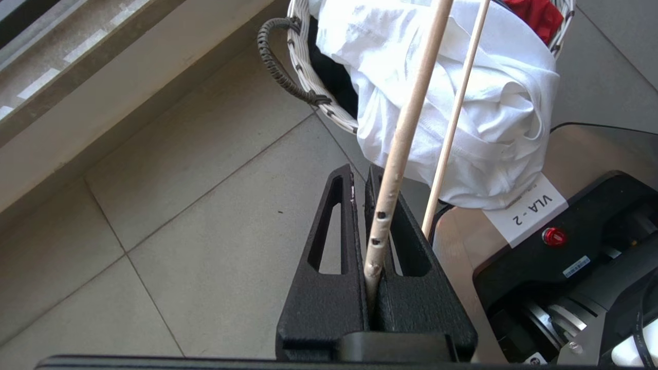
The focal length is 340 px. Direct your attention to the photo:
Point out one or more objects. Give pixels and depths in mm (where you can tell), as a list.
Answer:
- cream wire hanger (408, 129)
- garment (493, 103): 401 mm
- basket (308, 90): 481 mm

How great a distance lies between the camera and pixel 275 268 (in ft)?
2.769

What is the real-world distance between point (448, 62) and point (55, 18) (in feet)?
2.311

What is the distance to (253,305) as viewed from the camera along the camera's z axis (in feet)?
2.787

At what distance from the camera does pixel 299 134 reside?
839 millimetres

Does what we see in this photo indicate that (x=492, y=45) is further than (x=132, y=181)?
No

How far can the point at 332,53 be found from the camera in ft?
1.455

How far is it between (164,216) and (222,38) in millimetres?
474

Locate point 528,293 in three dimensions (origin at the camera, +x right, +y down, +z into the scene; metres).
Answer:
(0.321, 0.168, 0.539)

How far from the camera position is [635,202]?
1.618ft

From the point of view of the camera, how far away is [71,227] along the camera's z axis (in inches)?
35.55

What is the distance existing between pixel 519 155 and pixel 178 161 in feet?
2.557

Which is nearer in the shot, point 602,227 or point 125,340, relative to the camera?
point 602,227

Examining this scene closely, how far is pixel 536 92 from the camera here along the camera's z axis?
0.407m

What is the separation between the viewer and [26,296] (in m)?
0.916

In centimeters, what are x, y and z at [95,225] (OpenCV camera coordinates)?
(-63.0, 9.7, 89.7)

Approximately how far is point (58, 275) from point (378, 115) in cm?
98.6
